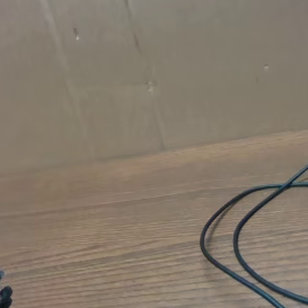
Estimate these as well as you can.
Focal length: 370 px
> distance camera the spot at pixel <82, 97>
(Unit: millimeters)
around 652 mm
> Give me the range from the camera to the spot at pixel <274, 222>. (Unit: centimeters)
around 40.1 cm
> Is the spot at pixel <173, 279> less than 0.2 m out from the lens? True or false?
false
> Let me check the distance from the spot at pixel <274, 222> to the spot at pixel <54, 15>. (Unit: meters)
around 0.465 m
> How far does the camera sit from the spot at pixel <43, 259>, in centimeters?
around 45.4 cm
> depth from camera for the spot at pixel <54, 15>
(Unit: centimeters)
around 60.0 cm
